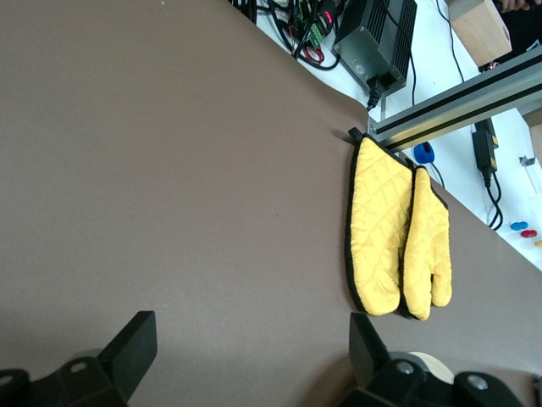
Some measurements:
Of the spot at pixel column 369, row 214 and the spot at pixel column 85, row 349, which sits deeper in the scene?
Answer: the spot at pixel column 369, row 214
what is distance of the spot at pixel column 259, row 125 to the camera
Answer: 34.8 cm
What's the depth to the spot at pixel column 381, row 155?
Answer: 45.4 cm
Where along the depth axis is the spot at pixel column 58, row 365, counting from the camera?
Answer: 19.3 cm
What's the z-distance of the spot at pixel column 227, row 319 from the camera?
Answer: 27.1 cm
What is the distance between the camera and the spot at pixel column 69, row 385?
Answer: 9.6 cm
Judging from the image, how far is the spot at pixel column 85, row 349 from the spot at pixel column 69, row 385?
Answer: 12.7 cm
